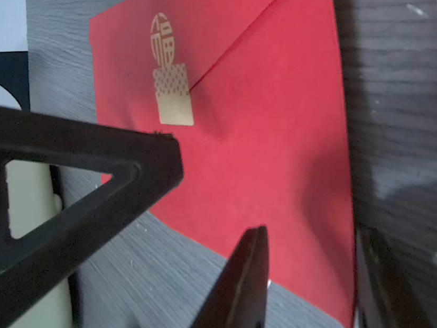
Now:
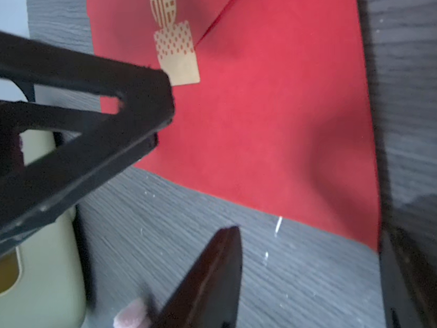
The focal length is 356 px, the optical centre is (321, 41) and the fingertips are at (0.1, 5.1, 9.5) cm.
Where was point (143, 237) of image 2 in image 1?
[133, 269]
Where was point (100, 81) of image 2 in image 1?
[118, 152]
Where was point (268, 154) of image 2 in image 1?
[254, 209]
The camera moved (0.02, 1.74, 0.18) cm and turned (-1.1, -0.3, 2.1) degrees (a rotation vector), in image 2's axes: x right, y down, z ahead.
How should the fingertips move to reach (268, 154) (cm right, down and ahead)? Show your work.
In image 1: (254, 209)
Lens distortion: small, but non-square pixels can throw off triangulation
Estimated depth ≈ 12.3 cm
Right of the camera ≈ -1.8 cm
Down from the camera ≈ 3.6 cm
From the fingertips = (right, down, depth) - fingertips = (-1.8, 3.6, 12.3) - (0.1, 5.1, 9.5) = (-1.9, -1.5, 2.8) cm
Between the fingers? no
